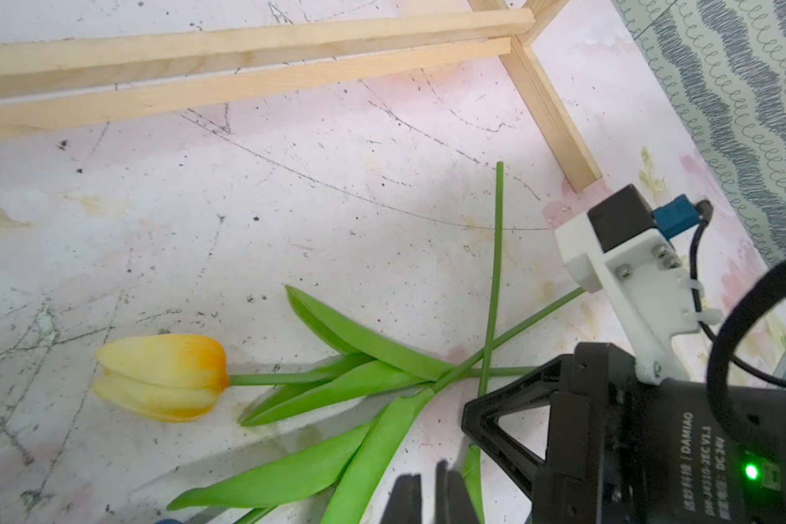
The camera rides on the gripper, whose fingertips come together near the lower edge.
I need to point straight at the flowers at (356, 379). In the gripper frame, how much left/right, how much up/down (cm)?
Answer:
3.6 cm left / 5.7 cm down
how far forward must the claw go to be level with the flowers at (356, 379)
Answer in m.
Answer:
approx. 0.101 m
